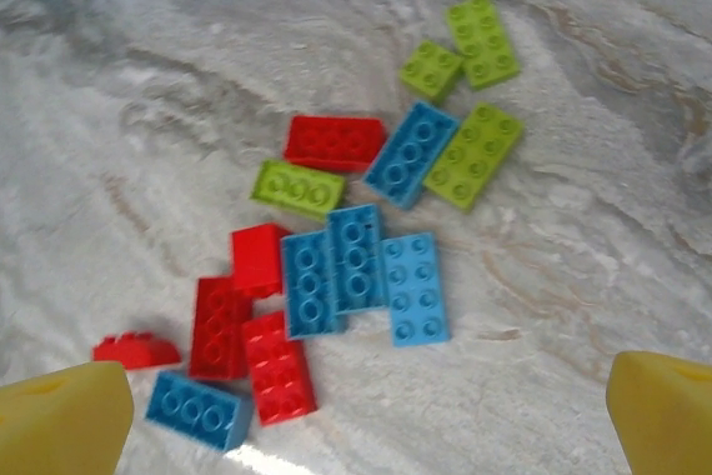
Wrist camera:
### Find the left/right offset of the square lime green brick at column 432, row 69 relative to the tips of the gripper. Measure in centimeters. Reply in plain English.
The TCP must translate sideways to align with the square lime green brick at column 432, row 69, by 4.5 cm right.

### How deep is the square lime green brick at column 432, row 69 relative to the fingertips, in the gripper's pointing direction? Measure in centimeters. Reply in plain English.
The forward offset of the square lime green brick at column 432, row 69 from the gripper's fingertips along the gripper's pointing direction is 25.3 cm.

### Going 42 cm along the direction the fingers point: short of the light blue lego at column 396, row 173 still? Write 1 for yes and 0 for no.
0

### How far to go forward till I'm level with the lime green lego at column 489, row 133? Measure in centimeters. Reply in plain English.
Measured along the approach axis, the fingertips are short of the lime green lego at column 489, row 133 by 21.5 cm.

